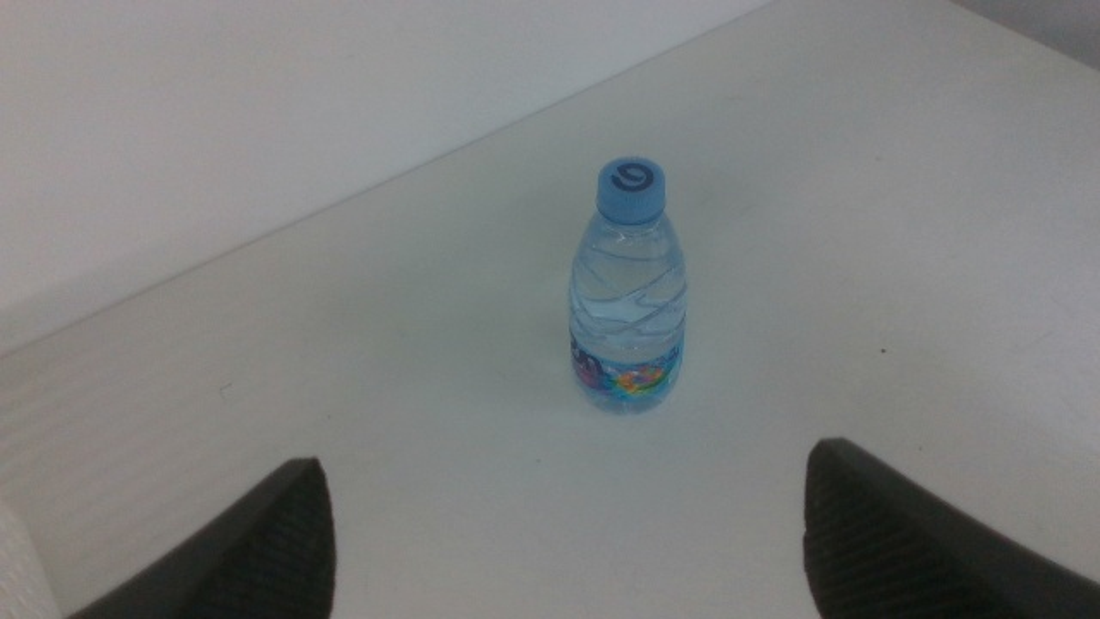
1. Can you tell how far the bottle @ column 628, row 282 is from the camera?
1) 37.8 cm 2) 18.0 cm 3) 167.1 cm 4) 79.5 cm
1
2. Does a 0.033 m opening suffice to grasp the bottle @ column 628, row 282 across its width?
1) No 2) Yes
1
